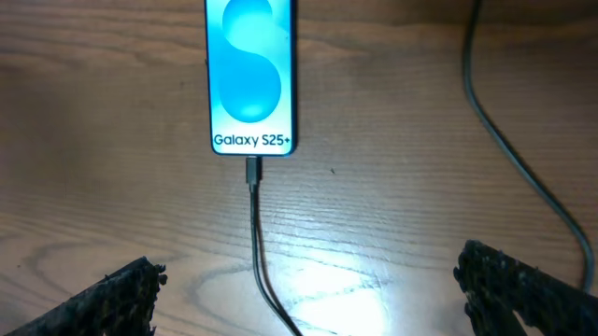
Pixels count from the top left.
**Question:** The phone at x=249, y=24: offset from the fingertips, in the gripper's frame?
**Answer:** You'd move 0.037 m left, 0.074 m up and 0.186 m forward.

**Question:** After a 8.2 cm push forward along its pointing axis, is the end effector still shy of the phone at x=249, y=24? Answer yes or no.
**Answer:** Yes

